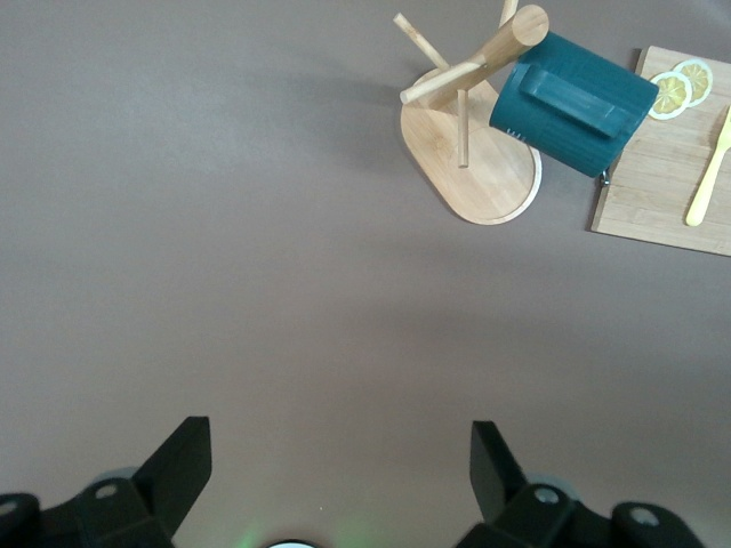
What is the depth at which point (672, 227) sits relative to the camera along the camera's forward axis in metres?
0.605

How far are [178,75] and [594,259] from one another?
60.1 cm

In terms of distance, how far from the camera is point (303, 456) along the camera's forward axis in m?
0.662

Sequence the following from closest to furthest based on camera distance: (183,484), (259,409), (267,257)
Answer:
(183,484), (267,257), (259,409)

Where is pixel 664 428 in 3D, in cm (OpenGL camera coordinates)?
(46.6, -23.7, -69.3)

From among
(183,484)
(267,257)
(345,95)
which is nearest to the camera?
(183,484)

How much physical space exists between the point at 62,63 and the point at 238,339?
1.312 feet

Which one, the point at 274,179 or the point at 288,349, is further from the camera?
the point at 288,349

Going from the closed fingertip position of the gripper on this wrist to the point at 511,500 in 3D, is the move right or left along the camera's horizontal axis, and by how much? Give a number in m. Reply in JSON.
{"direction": "right", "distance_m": 0.046}

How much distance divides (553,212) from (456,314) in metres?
0.193

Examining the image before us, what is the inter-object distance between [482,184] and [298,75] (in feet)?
0.889

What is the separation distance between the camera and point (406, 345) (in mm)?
633

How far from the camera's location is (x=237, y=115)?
0.552 metres

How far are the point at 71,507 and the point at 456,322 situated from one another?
56.1 cm

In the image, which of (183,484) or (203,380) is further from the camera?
(203,380)

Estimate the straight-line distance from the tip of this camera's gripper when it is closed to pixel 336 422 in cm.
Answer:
51.3

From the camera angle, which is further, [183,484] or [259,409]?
[259,409]

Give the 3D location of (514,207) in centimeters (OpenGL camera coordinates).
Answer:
(19.4, 9.6, -59.0)

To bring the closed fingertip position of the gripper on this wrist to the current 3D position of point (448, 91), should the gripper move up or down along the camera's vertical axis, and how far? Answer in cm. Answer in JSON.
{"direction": "up", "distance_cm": 25.9}

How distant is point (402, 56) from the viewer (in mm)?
550

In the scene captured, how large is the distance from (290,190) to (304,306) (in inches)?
6.22

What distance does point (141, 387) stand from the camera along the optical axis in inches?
24.47

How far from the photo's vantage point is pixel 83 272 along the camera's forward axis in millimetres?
581

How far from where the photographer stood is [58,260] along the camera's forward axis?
0.576 meters

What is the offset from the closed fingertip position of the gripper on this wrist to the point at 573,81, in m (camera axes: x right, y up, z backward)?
(0.148, 0.195, -0.132)

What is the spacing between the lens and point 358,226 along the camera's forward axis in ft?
1.942

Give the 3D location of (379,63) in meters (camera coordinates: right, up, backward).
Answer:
(0.013, 0.269, -0.550)
